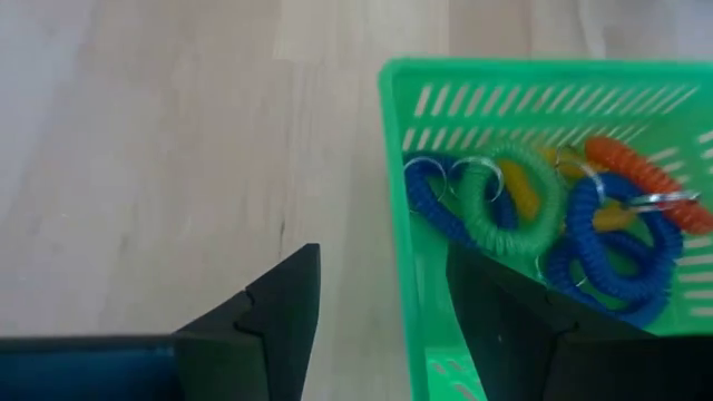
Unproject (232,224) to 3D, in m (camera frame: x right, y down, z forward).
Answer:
(-0.054, 0.012, 0.159)

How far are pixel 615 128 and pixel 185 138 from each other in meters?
0.20

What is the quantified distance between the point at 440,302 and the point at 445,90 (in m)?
0.09

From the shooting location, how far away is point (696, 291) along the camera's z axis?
0.15 meters

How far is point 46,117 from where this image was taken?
0.17 meters

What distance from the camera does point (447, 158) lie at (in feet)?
0.53

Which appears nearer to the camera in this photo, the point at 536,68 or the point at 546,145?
the point at 536,68

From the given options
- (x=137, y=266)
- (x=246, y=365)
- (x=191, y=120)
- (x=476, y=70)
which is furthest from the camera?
(x=191, y=120)

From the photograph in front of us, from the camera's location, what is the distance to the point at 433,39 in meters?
0.20

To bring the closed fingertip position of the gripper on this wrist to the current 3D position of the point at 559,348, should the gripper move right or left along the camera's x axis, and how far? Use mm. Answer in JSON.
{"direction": "right", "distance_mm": 23}

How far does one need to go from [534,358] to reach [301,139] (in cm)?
13.7

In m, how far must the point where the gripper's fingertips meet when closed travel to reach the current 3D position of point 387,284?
0.05

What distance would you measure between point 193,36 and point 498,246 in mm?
182

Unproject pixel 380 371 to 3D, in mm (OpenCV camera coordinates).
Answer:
(10, 70, 146)

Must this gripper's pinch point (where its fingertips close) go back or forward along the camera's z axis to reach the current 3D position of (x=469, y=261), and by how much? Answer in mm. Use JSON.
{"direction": "back", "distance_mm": 18}

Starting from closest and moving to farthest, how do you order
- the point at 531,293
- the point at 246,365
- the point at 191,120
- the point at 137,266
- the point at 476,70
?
the point at 246,365 < the point at 531,293 < the point at 476,70 < the point at 137,266 < the point at 191,120

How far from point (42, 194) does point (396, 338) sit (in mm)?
164

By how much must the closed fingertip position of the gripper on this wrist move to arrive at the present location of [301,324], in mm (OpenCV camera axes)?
(-22, 9, -30)

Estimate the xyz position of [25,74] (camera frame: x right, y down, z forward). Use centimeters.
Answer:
(-15.8, -5.9, 17.2)

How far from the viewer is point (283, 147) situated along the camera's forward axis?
17.3 cm

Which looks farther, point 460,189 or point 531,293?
point 460,189

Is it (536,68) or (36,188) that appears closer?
(536,68)

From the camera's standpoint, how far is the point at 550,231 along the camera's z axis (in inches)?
5.79

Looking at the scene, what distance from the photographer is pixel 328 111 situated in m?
0.18

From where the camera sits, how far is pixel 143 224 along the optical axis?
0.15 meters

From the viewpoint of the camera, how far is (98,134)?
0.545ft

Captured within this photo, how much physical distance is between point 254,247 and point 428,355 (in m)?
0.09
